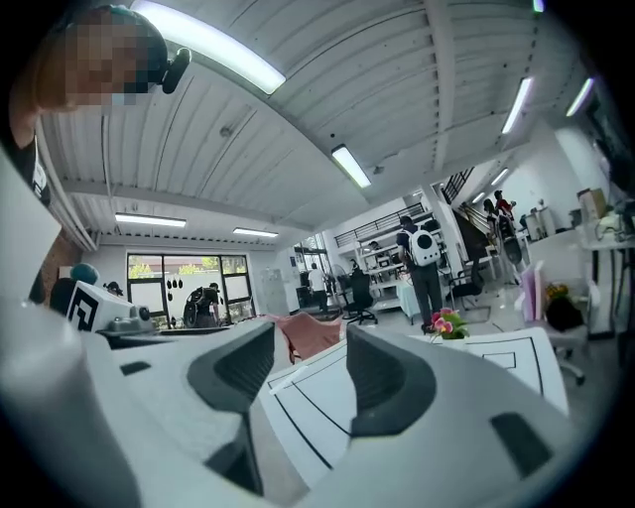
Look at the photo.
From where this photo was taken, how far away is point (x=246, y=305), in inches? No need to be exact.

approximately 158 inches

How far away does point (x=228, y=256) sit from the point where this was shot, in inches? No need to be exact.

approximately 158 inches

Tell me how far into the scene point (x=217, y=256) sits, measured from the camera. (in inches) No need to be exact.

approximately 154 inches

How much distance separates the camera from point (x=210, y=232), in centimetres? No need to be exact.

approximately 323 centimetres

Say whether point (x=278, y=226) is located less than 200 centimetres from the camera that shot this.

no

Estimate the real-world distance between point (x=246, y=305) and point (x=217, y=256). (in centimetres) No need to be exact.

approximately 163 centimetres

